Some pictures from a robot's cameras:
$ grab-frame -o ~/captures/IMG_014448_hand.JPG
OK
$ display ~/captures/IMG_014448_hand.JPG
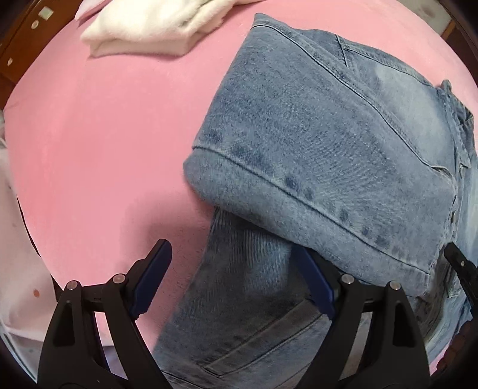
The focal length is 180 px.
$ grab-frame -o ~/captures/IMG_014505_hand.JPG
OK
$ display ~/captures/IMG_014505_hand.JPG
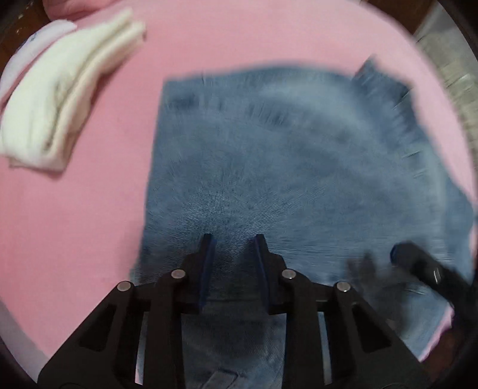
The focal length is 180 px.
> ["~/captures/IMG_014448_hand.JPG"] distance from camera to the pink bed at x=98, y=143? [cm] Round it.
14 cm
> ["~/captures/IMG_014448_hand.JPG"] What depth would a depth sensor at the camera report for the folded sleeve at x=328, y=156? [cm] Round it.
11 cm
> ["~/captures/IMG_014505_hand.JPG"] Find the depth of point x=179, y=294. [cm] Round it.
7 cm
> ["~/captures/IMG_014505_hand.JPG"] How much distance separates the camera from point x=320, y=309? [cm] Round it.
7 cm
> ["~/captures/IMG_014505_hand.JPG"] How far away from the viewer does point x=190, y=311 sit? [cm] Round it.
6 cm
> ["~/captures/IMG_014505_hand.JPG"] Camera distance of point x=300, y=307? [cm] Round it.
6 cm
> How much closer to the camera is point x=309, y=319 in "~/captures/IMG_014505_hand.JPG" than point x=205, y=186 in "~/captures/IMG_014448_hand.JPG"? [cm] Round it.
6 cm
